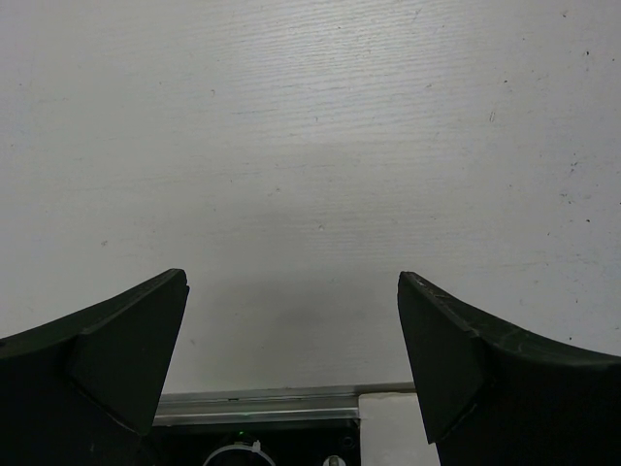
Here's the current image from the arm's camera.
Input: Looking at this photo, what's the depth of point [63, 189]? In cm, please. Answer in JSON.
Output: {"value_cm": 29.0}
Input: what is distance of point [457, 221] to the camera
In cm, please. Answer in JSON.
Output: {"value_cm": 28.0}
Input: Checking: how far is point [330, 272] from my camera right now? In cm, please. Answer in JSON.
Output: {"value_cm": 29.2}
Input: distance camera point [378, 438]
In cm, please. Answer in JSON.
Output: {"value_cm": 31.4}
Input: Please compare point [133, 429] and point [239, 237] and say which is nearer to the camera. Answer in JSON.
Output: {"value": "point [133, 429]"}
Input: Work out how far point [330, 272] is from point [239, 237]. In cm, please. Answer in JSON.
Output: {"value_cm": 7.4}
